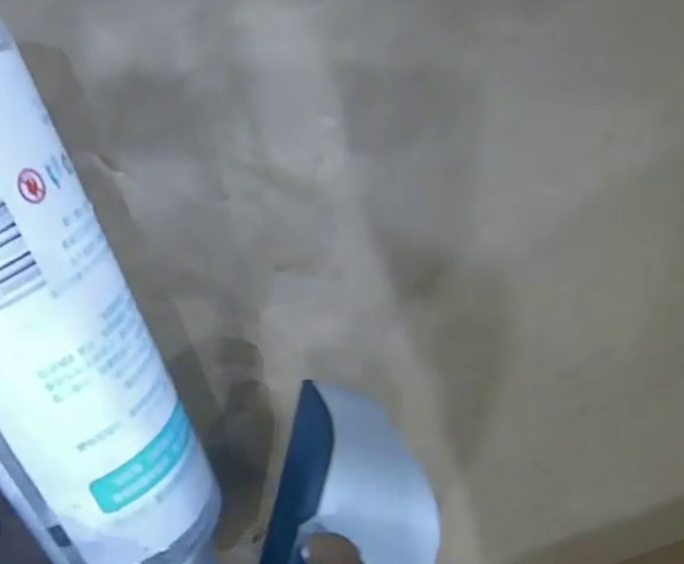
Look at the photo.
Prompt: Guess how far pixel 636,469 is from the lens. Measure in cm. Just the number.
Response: 16.5

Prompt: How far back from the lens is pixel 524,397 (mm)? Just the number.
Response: 148

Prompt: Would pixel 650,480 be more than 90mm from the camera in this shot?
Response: Yes

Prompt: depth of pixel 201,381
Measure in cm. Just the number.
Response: 12.8

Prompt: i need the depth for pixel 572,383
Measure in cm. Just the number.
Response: 15.0

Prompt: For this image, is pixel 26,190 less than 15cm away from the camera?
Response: Yes

